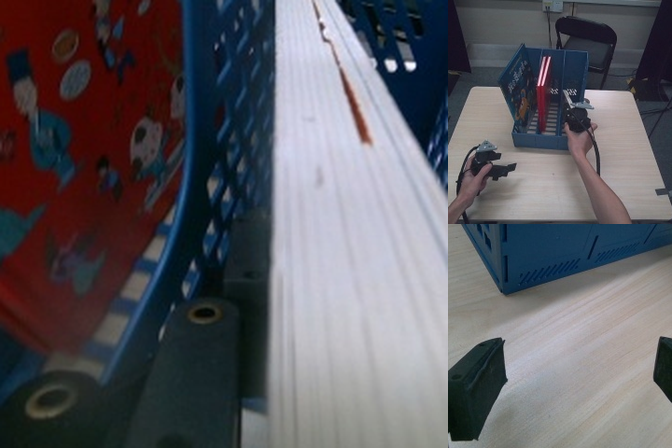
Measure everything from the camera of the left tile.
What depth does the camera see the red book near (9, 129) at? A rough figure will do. 5 inches.
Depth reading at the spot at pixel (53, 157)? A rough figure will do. 6 inches.
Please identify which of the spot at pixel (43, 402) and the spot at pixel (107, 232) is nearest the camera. The spot at pixel (43, 402).
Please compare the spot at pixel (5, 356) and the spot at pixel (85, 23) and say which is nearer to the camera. The spot at pixel (85, 23).
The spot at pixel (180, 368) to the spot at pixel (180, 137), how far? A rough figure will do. 7 inches.
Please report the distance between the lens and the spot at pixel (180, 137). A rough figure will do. 9 inches.
